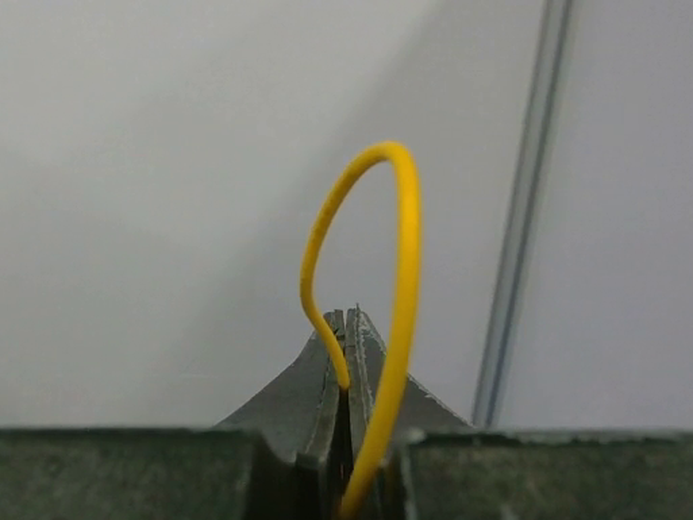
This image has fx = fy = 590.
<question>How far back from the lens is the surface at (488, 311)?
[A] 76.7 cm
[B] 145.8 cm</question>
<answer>[A]</answer>
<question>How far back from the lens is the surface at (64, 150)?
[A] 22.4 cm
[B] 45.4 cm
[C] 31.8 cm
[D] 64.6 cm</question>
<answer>[D]</answer>
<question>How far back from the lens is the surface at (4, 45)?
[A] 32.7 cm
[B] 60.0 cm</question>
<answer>[B]</answer>
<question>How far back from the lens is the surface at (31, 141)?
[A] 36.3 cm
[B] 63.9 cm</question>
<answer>[B]</answer>
